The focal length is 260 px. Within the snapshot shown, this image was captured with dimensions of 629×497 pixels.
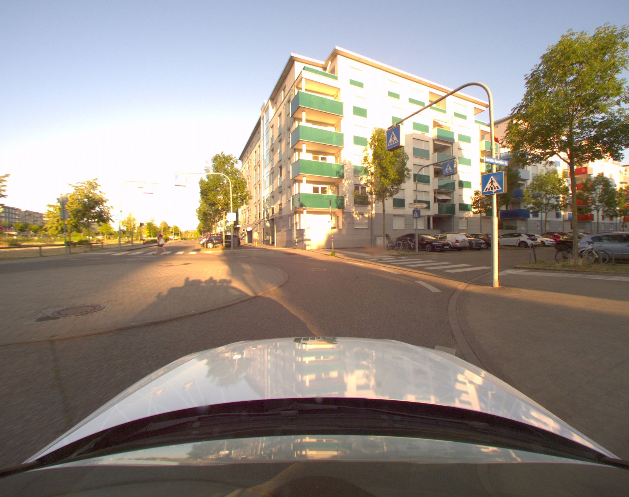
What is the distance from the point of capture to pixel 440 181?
97.6 feet

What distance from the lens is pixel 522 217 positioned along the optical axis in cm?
3795

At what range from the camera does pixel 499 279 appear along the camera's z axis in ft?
30.1

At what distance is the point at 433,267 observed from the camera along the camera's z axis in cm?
1227

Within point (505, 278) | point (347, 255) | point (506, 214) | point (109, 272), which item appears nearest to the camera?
point (505, 278)

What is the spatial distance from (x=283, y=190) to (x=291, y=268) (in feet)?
55.9

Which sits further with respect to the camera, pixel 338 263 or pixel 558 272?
pixel 338 263

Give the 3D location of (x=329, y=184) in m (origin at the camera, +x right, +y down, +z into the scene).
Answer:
(1.47, -6.08, 25.33)

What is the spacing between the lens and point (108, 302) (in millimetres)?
6048

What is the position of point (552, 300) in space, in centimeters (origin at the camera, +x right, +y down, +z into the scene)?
(523, 112, 594)

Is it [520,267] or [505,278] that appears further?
[520,267]

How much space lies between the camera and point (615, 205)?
42.9 metres

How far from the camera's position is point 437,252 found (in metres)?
21.2

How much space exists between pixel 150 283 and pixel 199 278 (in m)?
1.47

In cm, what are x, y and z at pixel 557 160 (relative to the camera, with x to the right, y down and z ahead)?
(998, -357, 1081)

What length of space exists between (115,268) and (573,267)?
18.8 meters

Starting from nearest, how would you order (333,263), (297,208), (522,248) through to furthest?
(333,263)
(297,208)
(522,248)

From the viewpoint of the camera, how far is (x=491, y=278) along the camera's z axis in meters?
9.38

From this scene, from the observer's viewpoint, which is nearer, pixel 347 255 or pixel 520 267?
pixel 520 267

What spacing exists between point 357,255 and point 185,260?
36.5 ft

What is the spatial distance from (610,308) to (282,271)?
30.5 feet

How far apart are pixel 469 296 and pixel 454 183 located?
28.5 m

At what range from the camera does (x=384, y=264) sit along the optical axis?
13724mm
